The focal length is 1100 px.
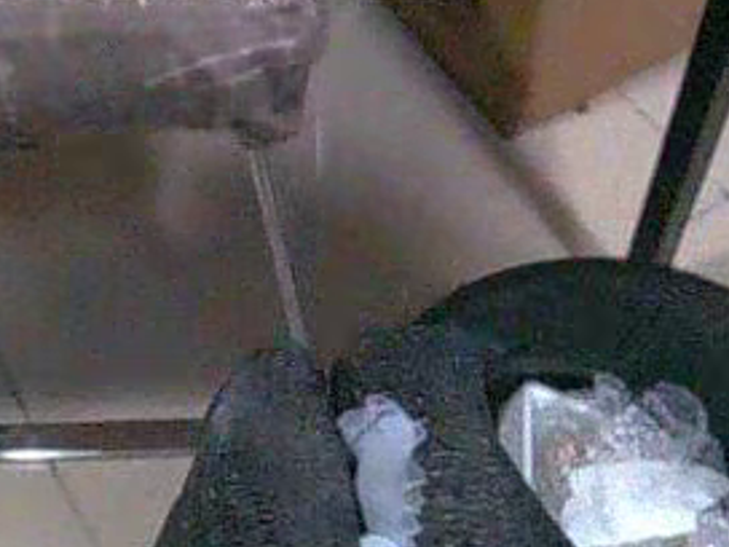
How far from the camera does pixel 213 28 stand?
1.295 ft

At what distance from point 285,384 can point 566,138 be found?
31.96 inches

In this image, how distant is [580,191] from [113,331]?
1.191ft

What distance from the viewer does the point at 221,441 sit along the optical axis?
0.076 meters

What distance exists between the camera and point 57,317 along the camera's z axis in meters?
0.797

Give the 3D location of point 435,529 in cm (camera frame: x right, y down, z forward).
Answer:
(0.4, 1.6, 6.9)

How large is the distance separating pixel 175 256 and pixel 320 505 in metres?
0.766

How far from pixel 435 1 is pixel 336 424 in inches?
32.87

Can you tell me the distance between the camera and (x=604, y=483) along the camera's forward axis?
0.577 m

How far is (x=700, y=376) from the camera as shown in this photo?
60.1cm

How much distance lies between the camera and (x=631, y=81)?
895 mm

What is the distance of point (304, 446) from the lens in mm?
73

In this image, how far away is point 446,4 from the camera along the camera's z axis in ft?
2.859

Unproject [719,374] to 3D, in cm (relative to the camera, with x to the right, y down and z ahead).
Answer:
(18.1, 5.2, 58.9)

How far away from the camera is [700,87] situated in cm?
61.2

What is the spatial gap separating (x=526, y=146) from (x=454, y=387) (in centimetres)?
80.0

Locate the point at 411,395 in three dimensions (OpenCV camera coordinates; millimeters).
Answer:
(3, 9, 81)
